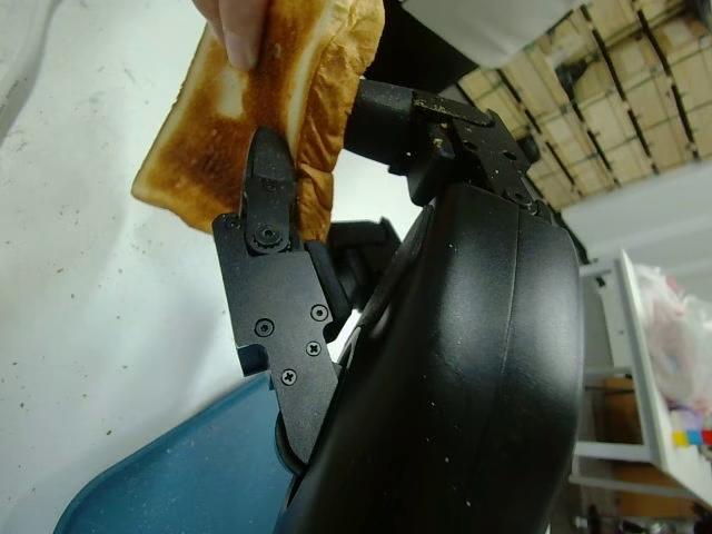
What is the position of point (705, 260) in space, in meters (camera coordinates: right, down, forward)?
(2.850, -0.002, 2.544)

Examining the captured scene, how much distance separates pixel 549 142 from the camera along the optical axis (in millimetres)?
2467

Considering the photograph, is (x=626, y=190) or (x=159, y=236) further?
(x=626, y=190)

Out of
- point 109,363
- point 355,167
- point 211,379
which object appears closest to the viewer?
point 109,363

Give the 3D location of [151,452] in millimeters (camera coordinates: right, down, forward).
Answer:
(-90, 89, 155)

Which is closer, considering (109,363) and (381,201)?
(109,363)

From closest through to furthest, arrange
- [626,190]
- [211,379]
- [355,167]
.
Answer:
[211,379] < [355,167] < [626,190]

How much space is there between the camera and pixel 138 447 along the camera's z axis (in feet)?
0.51

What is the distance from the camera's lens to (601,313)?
2.94 metres

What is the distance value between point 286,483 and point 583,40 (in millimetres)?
2808

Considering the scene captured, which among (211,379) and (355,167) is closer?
(211,379)

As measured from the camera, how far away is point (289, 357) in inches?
2.78

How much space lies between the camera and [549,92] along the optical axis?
2249mm

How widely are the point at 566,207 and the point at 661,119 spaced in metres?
0.86

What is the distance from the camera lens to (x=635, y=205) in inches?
101.19

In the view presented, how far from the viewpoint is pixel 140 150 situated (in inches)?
7.66

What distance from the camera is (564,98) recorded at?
2239 millimetres

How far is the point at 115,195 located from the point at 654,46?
2878mm

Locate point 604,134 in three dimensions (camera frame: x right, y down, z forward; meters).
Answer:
(1.815, -0.885, 2.300)

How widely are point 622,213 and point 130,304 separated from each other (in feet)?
11.27

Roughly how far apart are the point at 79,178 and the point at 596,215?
342.5 cm

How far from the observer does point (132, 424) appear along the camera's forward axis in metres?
0.16

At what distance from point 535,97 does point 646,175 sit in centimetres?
101.8
